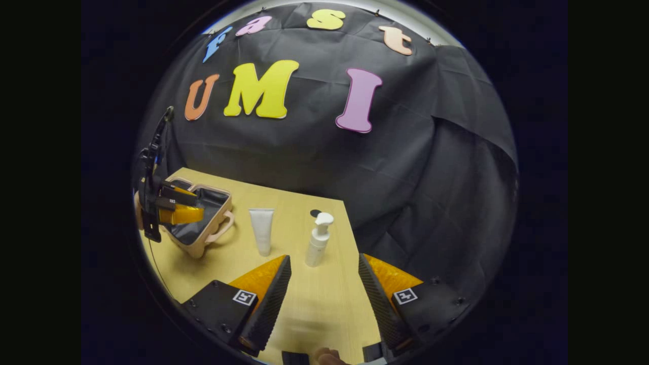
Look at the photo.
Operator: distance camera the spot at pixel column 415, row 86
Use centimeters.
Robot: About 54.9 centimeters
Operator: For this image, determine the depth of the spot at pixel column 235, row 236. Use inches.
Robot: About 18.0 inches
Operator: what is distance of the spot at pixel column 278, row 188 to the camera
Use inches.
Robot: About 31.8 inches
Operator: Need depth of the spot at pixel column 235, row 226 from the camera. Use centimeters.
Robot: About 49.5 centimeters
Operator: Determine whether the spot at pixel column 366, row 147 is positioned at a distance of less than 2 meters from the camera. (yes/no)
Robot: Yes
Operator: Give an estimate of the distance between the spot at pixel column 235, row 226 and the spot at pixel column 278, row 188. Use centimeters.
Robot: About 36.1 centimeters
